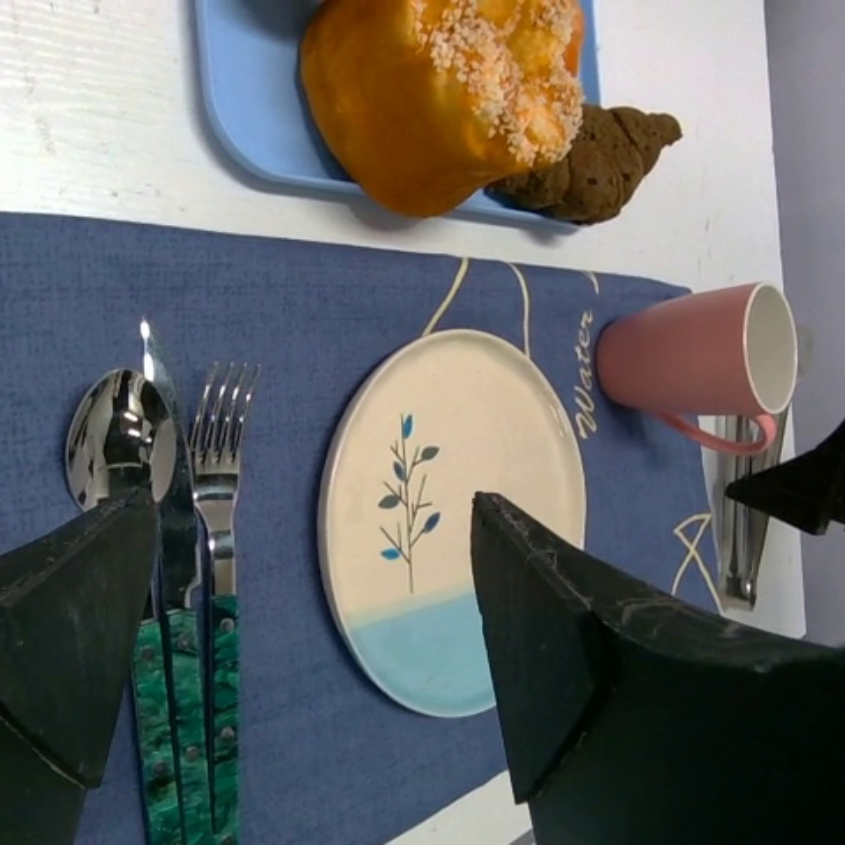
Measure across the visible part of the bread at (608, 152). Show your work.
True span ≈ 9.1 cm
Opposite edges: (539, 213), (655, 113)
Apparent span = √((655 − 539)² + (213 − 113)²) = 153 px
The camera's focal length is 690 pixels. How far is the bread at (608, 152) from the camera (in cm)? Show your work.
Depth = focal length × true span ÷ apparent span = 690 × 9.1 ÷ 153 = 41.0 cm
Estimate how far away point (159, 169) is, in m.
0.287
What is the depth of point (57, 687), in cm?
9.7
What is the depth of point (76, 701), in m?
0.104
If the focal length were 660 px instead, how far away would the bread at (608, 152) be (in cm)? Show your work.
Depth = focal length × true span ÷ apparent span = 660 × 9.1 ÷ 153 = 39.3 cm
